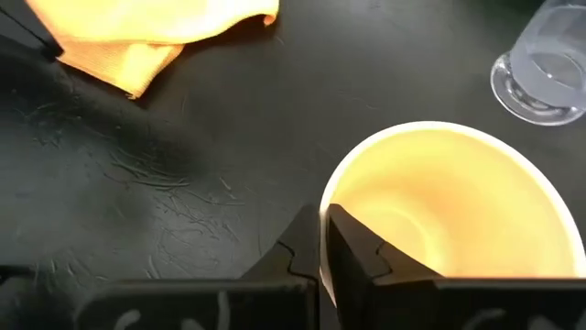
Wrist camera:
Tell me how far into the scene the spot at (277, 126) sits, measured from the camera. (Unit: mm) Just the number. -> 202
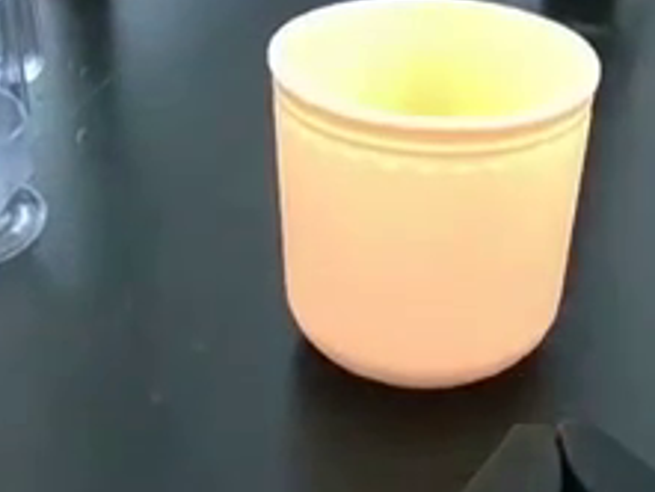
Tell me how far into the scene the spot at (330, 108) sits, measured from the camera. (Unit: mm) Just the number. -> 233
